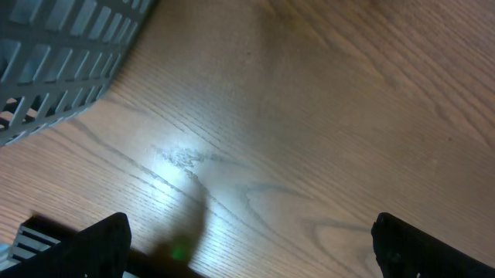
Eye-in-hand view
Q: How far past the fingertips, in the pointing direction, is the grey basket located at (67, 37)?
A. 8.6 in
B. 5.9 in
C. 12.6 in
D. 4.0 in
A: D. 4.0 in
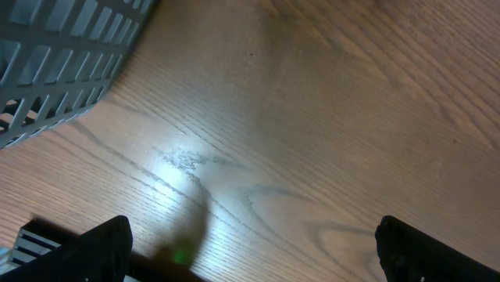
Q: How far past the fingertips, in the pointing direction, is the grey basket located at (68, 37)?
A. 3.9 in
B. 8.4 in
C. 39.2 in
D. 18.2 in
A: A. 3.9 in
